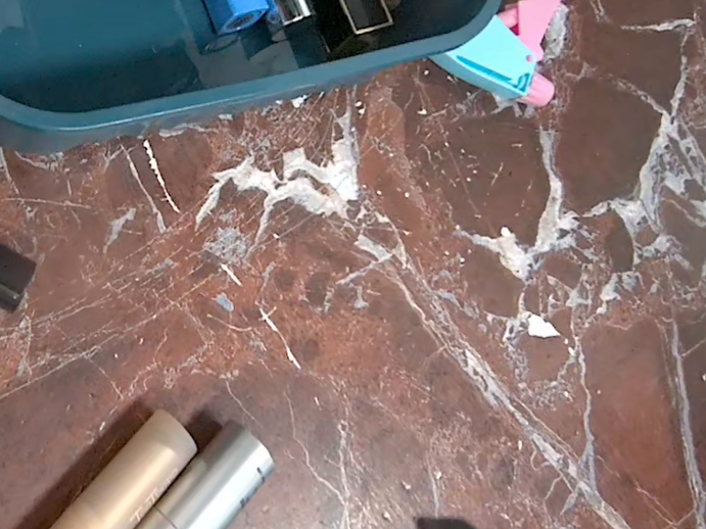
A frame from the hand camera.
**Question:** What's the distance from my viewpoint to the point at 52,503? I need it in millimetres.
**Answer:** 240 millimetres

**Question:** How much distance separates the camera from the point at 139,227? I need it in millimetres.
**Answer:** 274 millimetres

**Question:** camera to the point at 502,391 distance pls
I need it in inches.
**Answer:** 14.1 inches

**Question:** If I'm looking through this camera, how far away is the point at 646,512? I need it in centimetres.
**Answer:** 38.9 centimetres

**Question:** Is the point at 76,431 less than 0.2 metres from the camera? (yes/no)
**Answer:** no

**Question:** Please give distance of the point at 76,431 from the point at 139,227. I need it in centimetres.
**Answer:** 7.9 centimetres

